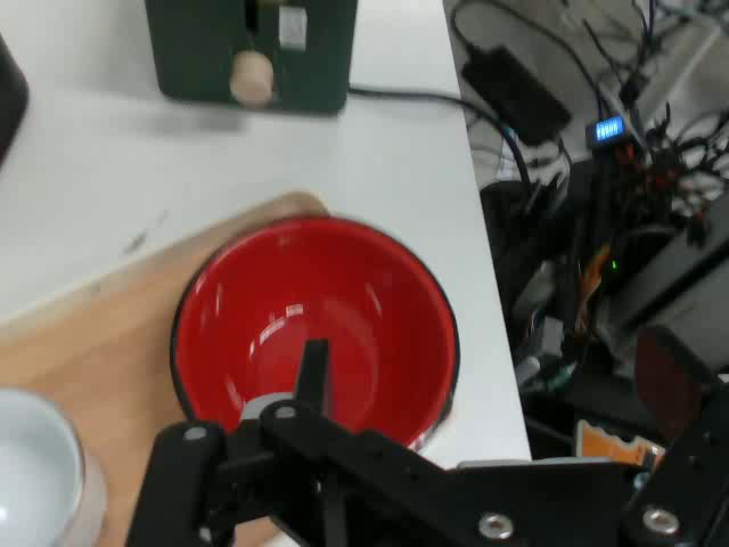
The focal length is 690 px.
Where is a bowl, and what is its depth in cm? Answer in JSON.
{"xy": [332, 320], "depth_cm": 43.4}
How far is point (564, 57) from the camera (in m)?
1.239
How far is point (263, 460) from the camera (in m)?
0.126
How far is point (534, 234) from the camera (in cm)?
89.2
